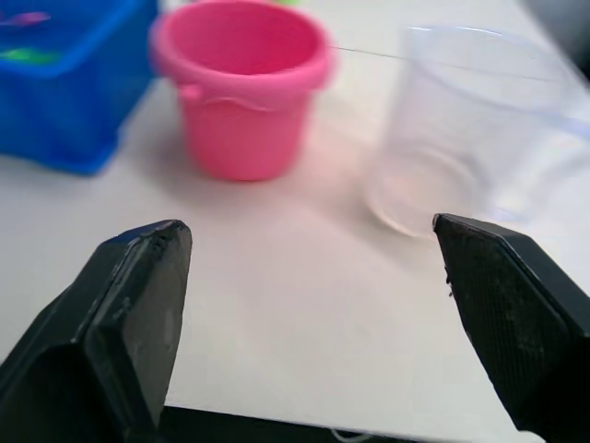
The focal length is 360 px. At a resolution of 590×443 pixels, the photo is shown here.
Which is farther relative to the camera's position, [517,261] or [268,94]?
[268,94]

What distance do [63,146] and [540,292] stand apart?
275 mm

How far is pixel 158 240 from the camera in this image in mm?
76

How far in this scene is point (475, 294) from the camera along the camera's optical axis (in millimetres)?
78

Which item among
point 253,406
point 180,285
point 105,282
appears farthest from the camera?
point 253,406

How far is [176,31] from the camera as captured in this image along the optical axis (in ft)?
0.740

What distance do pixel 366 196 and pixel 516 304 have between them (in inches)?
8.44

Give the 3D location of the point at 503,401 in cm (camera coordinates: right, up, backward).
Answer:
(4.1, -3.6, -7.0)

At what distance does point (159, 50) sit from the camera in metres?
0.206

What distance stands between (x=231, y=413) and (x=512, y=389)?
15.0 cm

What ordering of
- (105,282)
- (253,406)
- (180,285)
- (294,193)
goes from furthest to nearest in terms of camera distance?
1. (294,193)
2. (253,406)
3. (180,285)
4. (105,282)

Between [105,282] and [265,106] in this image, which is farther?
[265,106]

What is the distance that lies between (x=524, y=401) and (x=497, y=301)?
0.018 meters

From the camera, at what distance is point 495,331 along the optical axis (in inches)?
2.79

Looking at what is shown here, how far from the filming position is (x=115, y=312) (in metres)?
0.057

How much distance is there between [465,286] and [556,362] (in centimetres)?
2.8

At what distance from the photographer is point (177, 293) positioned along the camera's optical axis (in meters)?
0.084

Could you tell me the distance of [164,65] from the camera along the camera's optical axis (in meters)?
0.207

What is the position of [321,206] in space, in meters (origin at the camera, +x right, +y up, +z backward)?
(0.019, 0.010, -0.267)

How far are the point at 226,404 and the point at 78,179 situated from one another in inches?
7.60

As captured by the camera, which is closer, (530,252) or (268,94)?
(530,252)

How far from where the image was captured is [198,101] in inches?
8.21

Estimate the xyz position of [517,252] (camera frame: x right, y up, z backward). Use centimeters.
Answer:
(4.2, -0.6, -6.7)
